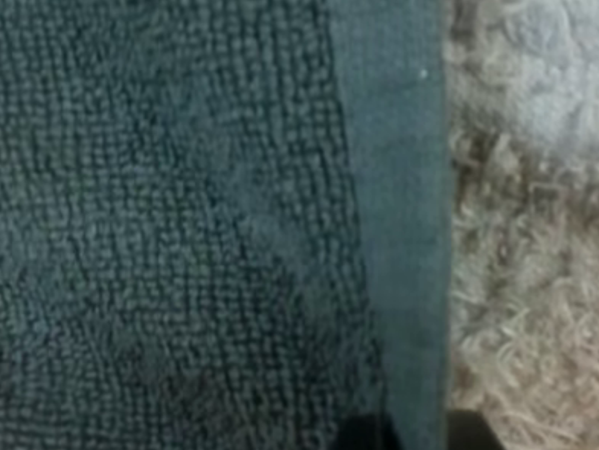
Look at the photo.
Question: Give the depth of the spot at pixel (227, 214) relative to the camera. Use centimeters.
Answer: 13.4 cm.

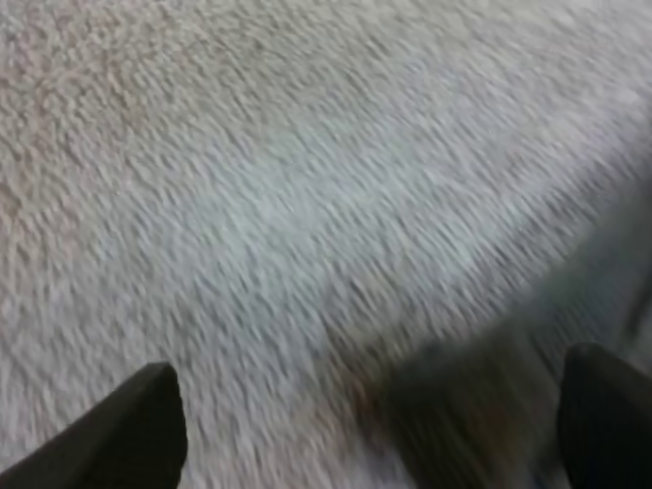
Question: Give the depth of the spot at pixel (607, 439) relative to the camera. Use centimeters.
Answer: 8.3 cm.

